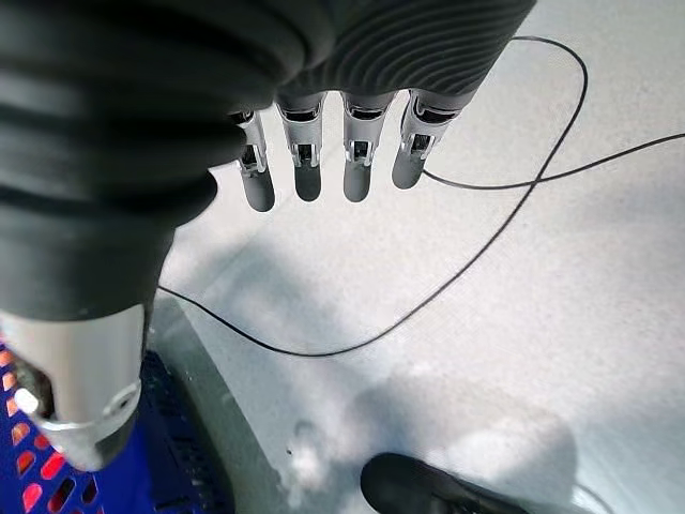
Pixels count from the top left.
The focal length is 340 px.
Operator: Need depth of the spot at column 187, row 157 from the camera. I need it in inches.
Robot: It's 2.2 in away.
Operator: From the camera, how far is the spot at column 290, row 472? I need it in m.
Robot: Maybe 0.500 m.
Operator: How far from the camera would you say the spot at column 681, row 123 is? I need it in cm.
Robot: Close to 50.6 cm.
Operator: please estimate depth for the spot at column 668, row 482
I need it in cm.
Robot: About 37.5 cm.
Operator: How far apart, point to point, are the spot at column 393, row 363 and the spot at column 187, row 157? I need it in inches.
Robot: Roughly 19.5 in in a straight line.
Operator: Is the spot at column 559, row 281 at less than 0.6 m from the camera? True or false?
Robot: True
